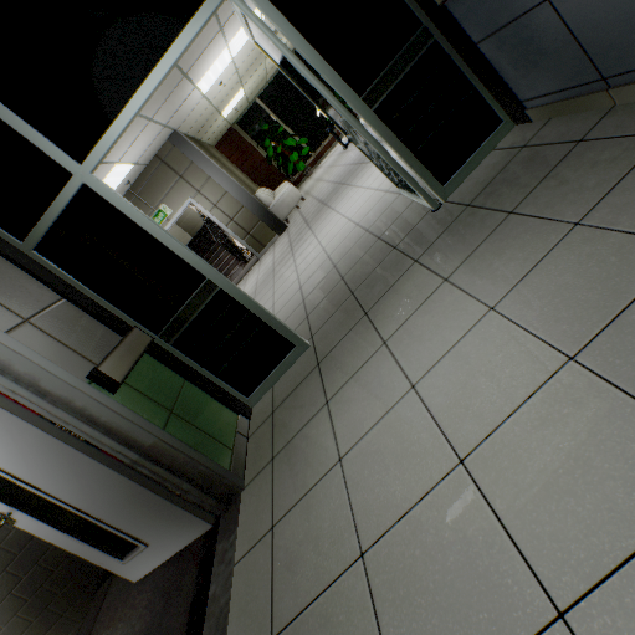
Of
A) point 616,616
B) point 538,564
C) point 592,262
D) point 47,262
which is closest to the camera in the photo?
point 616,616

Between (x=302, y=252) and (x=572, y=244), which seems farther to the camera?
(x=302, y=252)

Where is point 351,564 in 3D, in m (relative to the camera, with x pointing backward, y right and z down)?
(-1.50, 0.12, 0.89)

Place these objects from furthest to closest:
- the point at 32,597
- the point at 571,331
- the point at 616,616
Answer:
the point at 32,597 → the point at 571,331 → the point at 616,616

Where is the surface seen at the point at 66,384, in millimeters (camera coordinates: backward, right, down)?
(-2201, -1351, 352)

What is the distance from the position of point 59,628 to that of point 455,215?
16.4 ft

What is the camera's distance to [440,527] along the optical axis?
4.28 feet

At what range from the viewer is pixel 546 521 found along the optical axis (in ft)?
3.49

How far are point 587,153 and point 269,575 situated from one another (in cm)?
250

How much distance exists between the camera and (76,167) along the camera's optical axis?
262 cm

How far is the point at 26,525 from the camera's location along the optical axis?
8.82ft

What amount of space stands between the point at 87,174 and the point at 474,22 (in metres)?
2.64

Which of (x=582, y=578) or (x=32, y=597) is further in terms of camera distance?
(x=32, y=597)

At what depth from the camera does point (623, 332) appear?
120 centimetres

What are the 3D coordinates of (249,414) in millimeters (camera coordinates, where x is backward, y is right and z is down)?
(-3282, -549, 769)

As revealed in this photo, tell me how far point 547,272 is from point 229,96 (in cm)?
1134

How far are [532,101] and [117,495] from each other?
140 inches

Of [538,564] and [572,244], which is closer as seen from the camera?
[538,564]

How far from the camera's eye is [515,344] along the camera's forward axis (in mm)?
1519

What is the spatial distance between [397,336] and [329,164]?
34.5ft

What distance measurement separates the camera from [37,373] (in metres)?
2.16

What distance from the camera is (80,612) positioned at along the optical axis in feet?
12.6

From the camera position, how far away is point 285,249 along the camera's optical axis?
7701 mm
